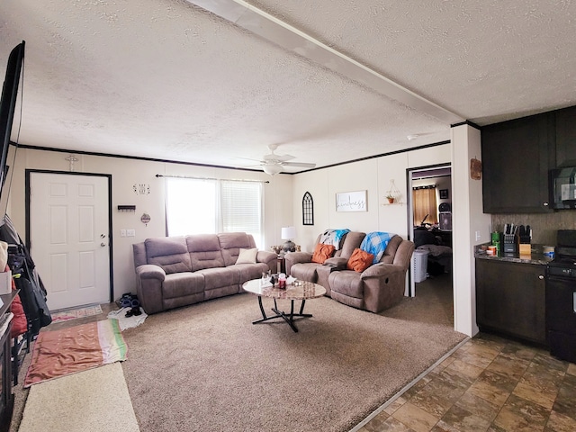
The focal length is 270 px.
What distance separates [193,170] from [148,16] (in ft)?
13.3

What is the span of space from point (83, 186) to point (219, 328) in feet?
10.3

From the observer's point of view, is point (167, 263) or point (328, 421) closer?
point (328, 421)

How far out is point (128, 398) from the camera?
6.93ft

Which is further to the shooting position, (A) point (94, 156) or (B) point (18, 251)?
(A) point (94, 156)

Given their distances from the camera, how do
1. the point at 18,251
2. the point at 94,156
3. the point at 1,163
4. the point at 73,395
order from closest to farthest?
the point at 1,163, the point at 73,395, the point at 18,251, the point at 94,156

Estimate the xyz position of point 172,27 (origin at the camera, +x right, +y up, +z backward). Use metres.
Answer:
(-0.63, 1.03, -1.50)

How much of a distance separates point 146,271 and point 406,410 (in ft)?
11.5

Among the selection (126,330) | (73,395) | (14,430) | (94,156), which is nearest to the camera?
(14,430)

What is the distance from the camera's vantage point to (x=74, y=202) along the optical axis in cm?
423

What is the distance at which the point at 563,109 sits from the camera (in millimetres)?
2717

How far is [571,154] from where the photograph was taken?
2.71m

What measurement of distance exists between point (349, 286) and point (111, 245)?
389 centimetres

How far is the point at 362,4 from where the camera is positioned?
52.7 inches

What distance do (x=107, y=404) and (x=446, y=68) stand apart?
3499mm

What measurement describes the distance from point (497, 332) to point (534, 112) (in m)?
2.38

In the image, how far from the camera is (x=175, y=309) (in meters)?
4.07

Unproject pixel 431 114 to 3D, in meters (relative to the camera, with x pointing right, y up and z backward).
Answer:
(1.46, 1.03, -2.78)

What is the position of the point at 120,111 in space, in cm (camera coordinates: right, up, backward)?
(-165, 103, -270)

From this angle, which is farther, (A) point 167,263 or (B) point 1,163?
(A) point 167,263

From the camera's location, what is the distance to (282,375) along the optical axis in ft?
7.74

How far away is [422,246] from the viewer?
5.91 meters

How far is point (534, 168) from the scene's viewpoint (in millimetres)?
2928
